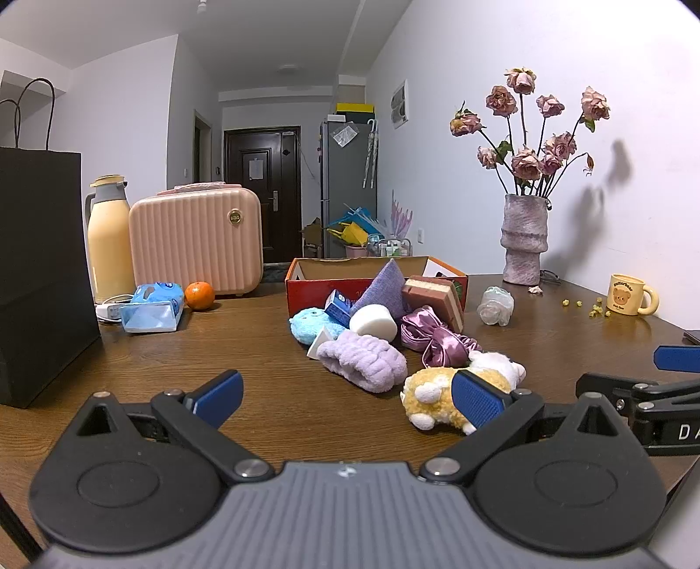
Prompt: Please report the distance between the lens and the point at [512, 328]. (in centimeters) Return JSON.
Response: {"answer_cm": 51.9}

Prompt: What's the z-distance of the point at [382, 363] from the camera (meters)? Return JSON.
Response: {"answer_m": 0.336}

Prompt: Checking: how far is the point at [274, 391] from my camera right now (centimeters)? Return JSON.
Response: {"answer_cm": 35.0}

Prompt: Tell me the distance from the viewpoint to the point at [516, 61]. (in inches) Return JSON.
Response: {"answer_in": 35.4}

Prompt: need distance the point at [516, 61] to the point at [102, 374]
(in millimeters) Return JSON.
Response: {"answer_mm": 1509}

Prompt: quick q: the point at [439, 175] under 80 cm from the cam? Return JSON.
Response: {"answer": false}

